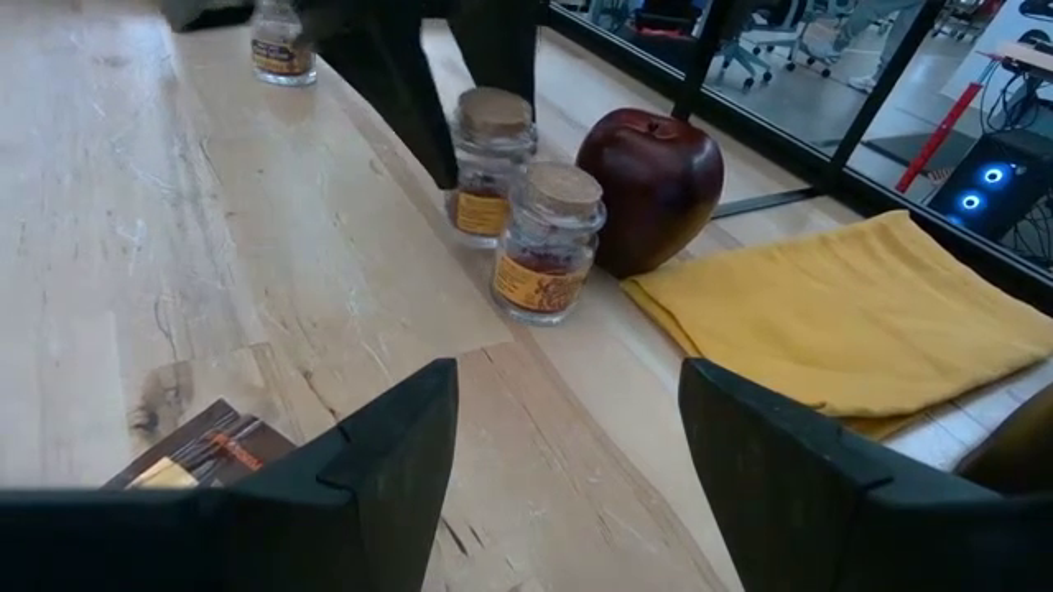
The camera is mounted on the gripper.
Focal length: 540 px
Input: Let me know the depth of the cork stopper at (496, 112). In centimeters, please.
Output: 22 cm
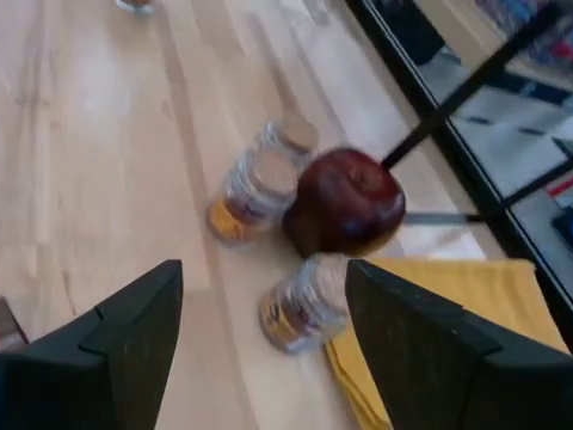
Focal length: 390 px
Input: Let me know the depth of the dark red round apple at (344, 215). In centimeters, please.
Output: 22 cm
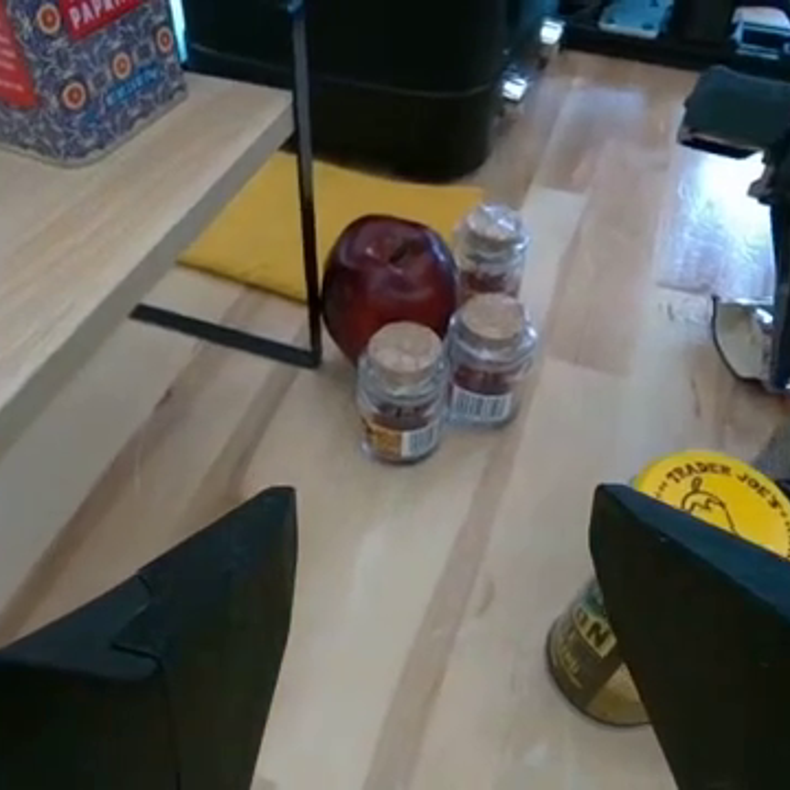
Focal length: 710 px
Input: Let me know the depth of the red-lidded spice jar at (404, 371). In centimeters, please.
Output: 29 cm
